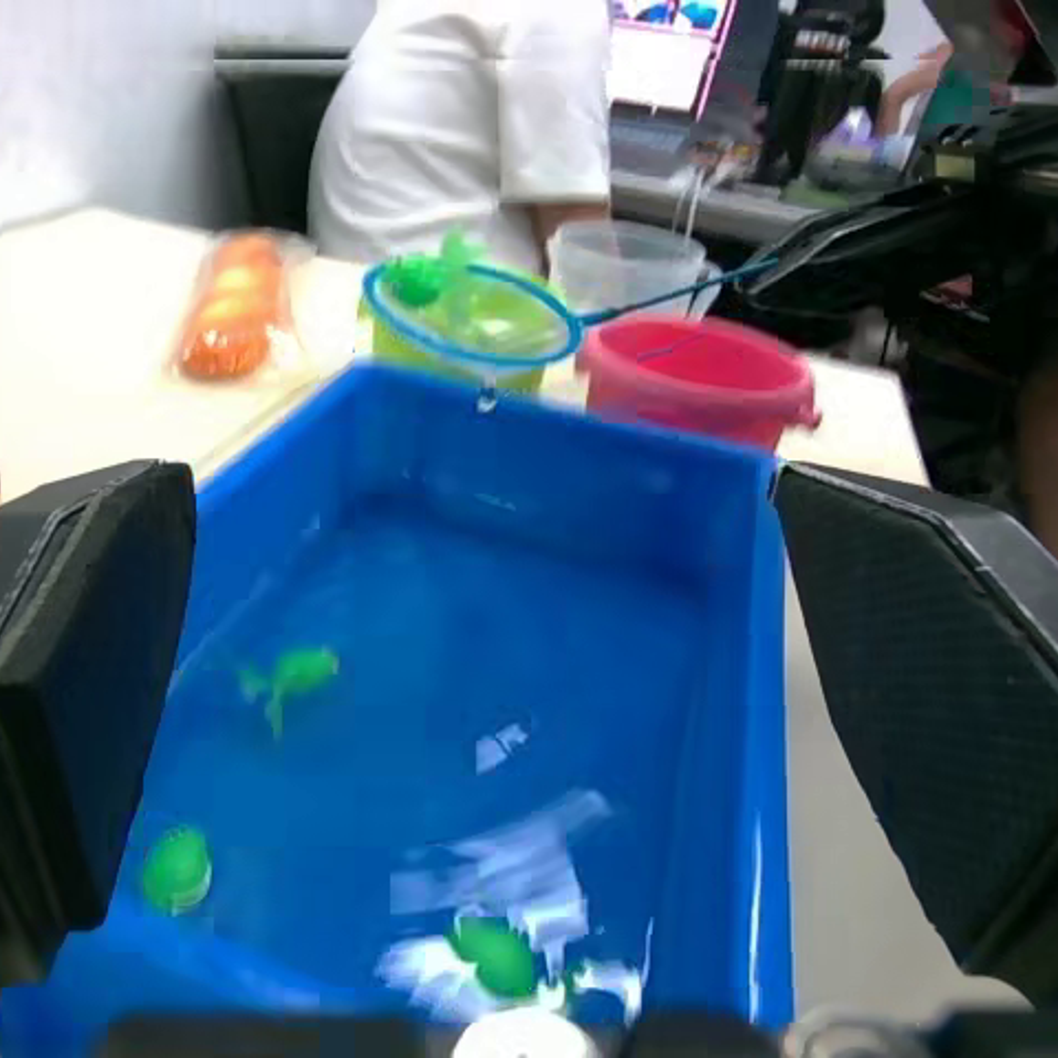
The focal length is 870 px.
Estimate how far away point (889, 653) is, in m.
0.076
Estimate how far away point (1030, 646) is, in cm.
6.0
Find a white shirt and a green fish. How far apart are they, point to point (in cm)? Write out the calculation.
White shirt: pixel (466, 115), depth ≈ 97.5 cm
Green fish: pixel (300, 671), depth ≈ 31.0 cm
Offset across the image ≈ 52.3 cm
Depth offset = 97.5 − 31.0 = 66.5 cm
Straight-line distance = √(offset across the image² + depth offset²) = √(52.3² + 66.5²) = 84.6 cm
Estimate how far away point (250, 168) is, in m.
0.999
